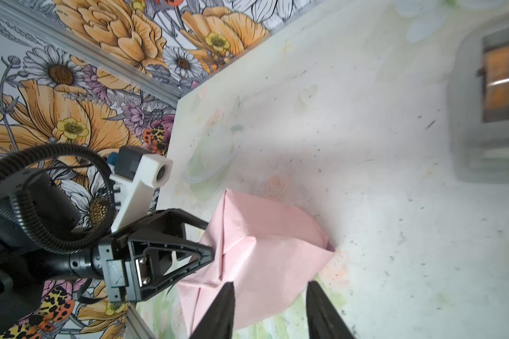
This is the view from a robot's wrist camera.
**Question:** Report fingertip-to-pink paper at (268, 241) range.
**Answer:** ~90 mm

